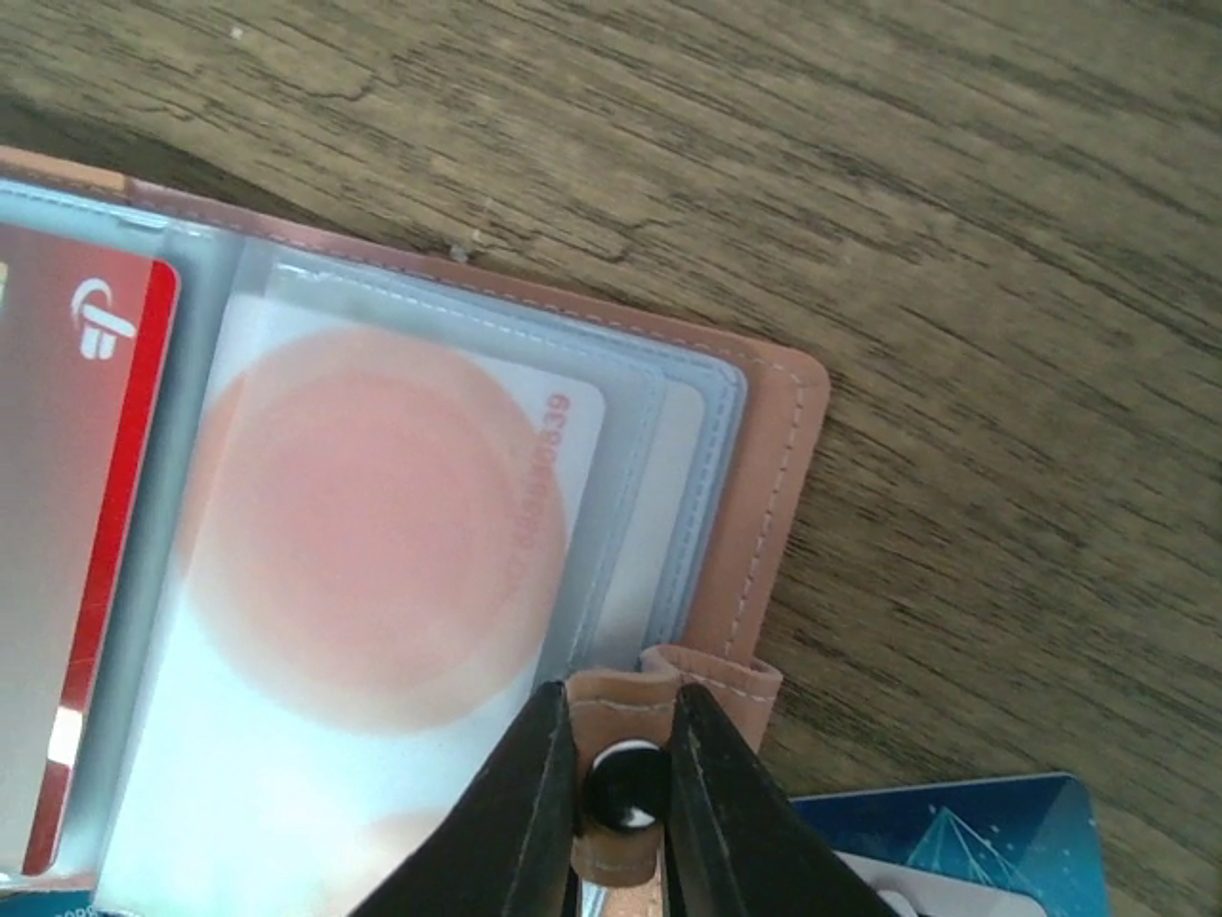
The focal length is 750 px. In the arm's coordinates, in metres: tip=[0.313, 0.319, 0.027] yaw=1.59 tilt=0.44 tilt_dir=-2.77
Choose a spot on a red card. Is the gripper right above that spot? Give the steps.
Red card: at (86, 310)
Where the gripper would land: (619, 727)
Gap right in the image ≈ -0.067 m
Gap up in the image ≈ 0.053 m
Image right, in the arm's axes = (cos(yaw), sin(yaw)) = (cos(1.59), sin(1.59)) = (-0.019, 1.000)
Image up, in the arm's axes = (-sin(yaw), cos(yaw)) = (-1.000, -0.019)
Move = gap right × image right + gap up × image up = -0.067 × (-0.019, 1.000) + 0.053 × (-1.000, -0.019) = (-0.052, -0.068) m
Goal = tip + move = (0.313, 0.319) + (-0.052, -0.068) = (0.261, 0.251) m
Distance to move = √((-0.052)² + (-0.068)²) = 0.086 m
Lined up (within 0.02 m)? 0.086 ≥ 0.02, so no
